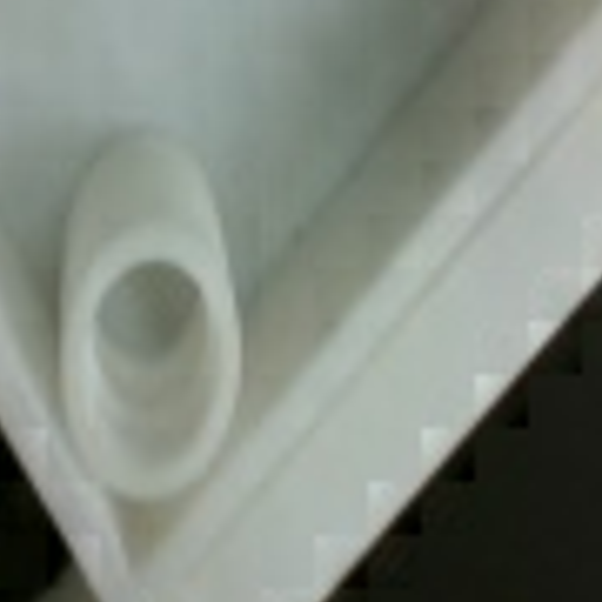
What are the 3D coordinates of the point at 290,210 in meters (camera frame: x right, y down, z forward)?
(-0.002, -0.010, 0.217)

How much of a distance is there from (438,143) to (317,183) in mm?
27

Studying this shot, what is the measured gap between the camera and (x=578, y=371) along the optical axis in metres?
0.248

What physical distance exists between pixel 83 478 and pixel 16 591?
43mm

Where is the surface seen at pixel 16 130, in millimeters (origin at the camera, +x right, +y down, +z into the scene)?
(-55, -18, 201)

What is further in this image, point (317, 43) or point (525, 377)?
point (525, 377)

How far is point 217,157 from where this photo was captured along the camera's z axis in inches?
8.32

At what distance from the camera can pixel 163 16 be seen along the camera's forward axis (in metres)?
0.201

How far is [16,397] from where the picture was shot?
18.9 cm

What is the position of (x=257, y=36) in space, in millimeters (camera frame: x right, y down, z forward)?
(-8, -29, 206)

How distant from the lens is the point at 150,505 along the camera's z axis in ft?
0.677

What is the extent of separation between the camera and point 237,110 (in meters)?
0.210

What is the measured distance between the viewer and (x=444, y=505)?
0.250 m

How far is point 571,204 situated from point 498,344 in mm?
20

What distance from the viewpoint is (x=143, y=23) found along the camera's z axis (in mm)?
201

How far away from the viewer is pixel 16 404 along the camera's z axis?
189 millimetres

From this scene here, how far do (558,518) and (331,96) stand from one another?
0.287 ft

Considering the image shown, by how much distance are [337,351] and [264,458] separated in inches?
0.72

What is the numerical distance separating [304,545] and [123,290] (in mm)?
46
